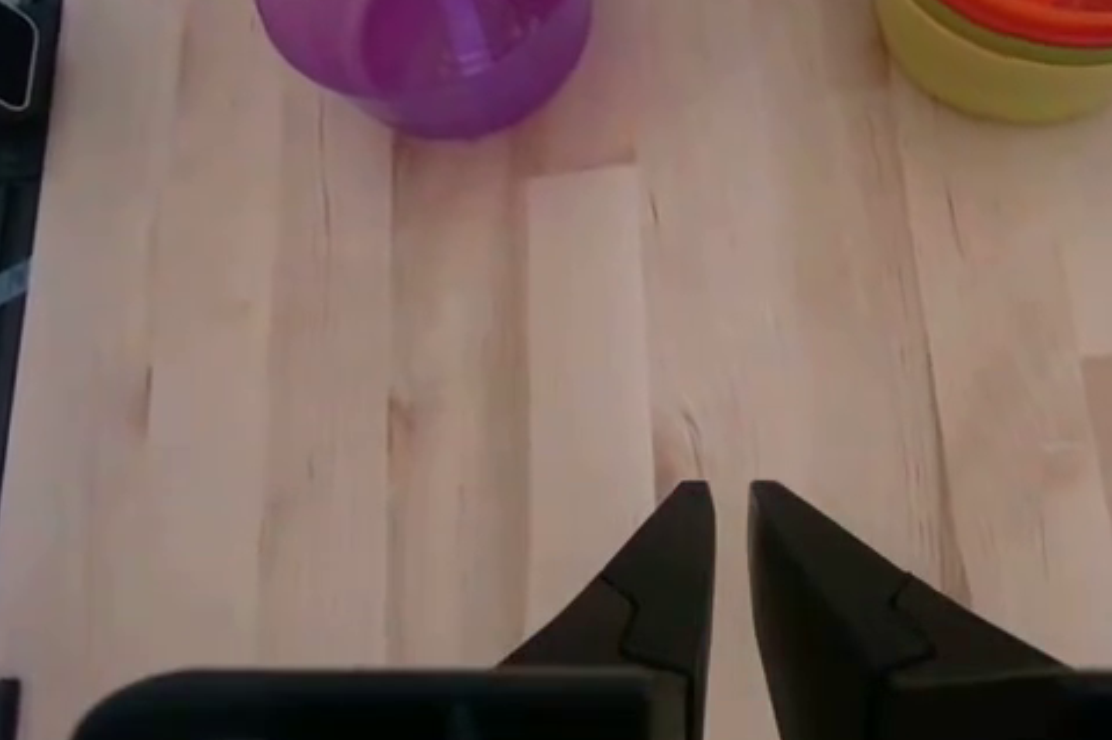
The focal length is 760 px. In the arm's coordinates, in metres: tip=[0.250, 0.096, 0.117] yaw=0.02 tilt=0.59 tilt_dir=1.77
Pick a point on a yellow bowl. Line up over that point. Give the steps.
Yellow bowl: at (999, 73)
Going straight down, the gripper lands at: (750, 533)
Offset right in the image ≈ 0.079 m
Offset up in the image ≈ 0.136 m
Image right, in the arm's axes = (cos(yaw), sin(yaw)) = (cos(0.02), sin(0.02)) = (1.000, 0.020)
Image up, in the arm's axes = (-sin(yaw), cos(yaw)) = (-0.020, 1.000)
Move = offset right · image right + offset up · image up = 0.079 · (1.000, 0.020) + 0.136 · (-0.020, 1.000) = (0.076, 0.138) m
New position = tip + move = (0.250, 0.096) + (0.076, 0.138) = (0.326, 0.234) m
Distance to move = √(0.076² + 0.138²) = 0.158 m
Lined up before moving (within 0.02 m)? 0.158 ≥ 0.02, so no
